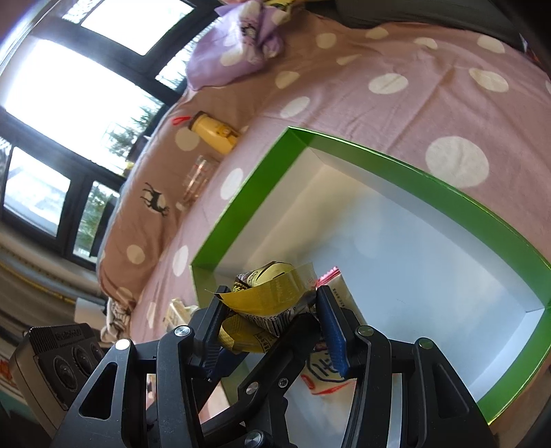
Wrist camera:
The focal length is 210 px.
The depth of the spot at pixel (398, 391) is 102 millimeters.
Comparing the spot at pixel (105, 328) and the spot at pixel (340, 71), the smaller distance from the camera belongs to the spot at pixel (340, 71).
Looking through the camera, the spot at pixel (438, 153) is about 152 millimeters away.
Of the spot at pixel (418, 311) and the spot at pixel (141, 149), the camera is farther from the spot at pixel (141, 149).
The distance from the camera to the spot at pixel (269, 219) comes out to 257 millimeters.
The estimated distance from the spot at pixel (340, 71) to the spot at pixel (269, 219) is 354 millimeters.
